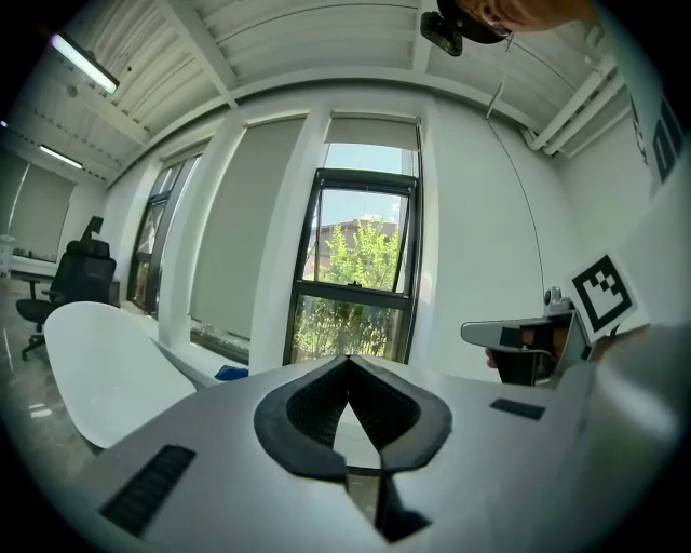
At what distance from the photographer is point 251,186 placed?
1.04 metres

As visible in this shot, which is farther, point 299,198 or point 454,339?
point 299,198

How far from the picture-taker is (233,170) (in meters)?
1.09

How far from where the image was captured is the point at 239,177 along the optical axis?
1.07 meters

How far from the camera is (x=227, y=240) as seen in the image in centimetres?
101.3

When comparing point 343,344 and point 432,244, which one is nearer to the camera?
point 432,244

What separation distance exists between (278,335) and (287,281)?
31.6 cm

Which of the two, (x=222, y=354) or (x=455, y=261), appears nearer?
(x=455, y=261)

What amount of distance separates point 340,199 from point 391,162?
21.68 inches

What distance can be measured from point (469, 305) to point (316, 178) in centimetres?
123.4

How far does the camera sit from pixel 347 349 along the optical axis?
3.580ft

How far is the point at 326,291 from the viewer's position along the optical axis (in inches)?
40.18

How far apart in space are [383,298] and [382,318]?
7.13 inches

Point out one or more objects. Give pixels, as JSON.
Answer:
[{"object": "window", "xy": [363, 269]}]

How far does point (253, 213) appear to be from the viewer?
1.01m

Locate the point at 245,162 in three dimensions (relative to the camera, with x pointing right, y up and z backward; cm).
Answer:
(-85.4, 95.8, -108.6)

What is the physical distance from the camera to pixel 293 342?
1.09m

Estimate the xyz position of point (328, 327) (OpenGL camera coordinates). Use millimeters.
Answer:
(-128, -363, -1111)
